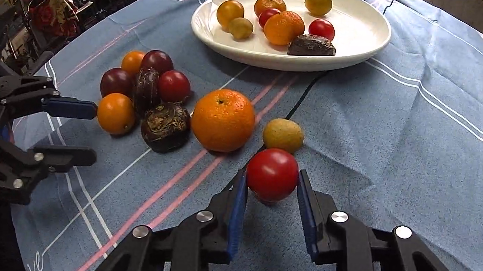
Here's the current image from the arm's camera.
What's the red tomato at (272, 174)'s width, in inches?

About 1.1 inches across.

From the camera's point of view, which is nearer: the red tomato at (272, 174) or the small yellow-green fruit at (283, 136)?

The red tomato is closer to the camera.

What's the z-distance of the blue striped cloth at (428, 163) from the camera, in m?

0.143 meters or so.

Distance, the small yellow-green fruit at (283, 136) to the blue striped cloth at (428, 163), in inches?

It's about 5.0 inches.

